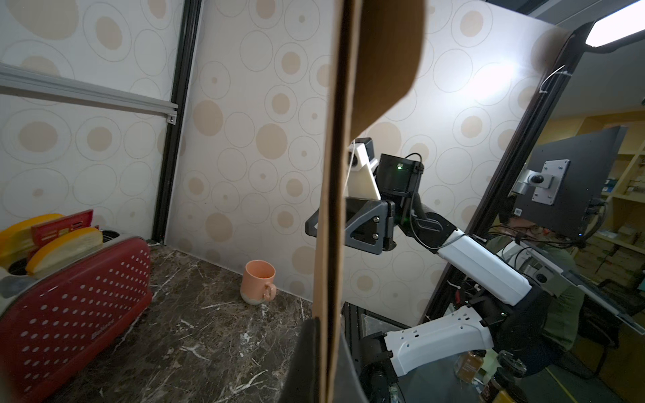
| the pink mug width (cm) | 9.5 |
| the red toaster z distance from camera (cm) | 34.1 |
| est. distance the pink mug at pixel (257, 282) to the red toaster at pixel (69, 286) (cm) | 37.1 |
